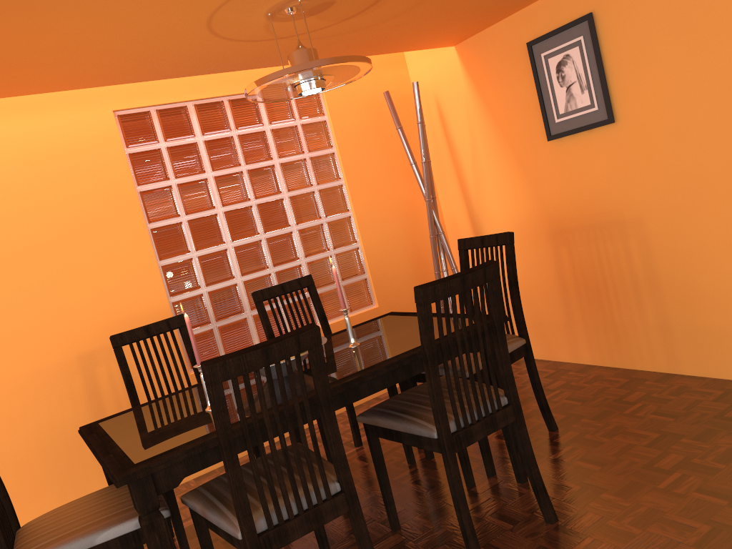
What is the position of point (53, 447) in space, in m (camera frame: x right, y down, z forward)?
(-1.31, 0.73, 2.66)

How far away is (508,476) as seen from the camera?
221 centimetres

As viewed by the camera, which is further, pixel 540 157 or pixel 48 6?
pixel 540 157

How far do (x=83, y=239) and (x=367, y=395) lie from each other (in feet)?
5.29

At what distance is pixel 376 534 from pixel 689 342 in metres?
1.54

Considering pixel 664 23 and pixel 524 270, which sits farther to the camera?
pixel 524 270

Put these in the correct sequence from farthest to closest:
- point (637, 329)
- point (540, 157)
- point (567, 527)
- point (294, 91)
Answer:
point (540, 157) > point (637, 329) > point (294, 91) > point (567, 527)

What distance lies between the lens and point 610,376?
2.90 meters

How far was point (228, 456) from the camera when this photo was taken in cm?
138

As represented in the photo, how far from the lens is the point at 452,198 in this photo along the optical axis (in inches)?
144

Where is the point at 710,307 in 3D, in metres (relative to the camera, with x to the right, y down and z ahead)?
(1.37, 0.13, 2.52)

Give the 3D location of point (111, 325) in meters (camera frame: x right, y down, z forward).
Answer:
(-1.12, 0.23, 2.79)

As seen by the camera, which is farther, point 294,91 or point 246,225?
point 246,225

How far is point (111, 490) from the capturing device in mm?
1840

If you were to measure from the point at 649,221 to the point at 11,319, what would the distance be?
2.67m

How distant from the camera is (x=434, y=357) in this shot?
1.67 meters

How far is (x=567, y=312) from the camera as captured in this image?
316 centimetres

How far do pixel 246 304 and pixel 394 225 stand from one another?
98 cm

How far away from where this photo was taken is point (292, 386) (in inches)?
57.2

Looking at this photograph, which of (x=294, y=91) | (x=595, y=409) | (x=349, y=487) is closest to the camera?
(x=349, y=487)

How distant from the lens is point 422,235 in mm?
3678

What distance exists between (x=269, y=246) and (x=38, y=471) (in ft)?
4.63

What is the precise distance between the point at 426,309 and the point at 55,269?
5.96ft
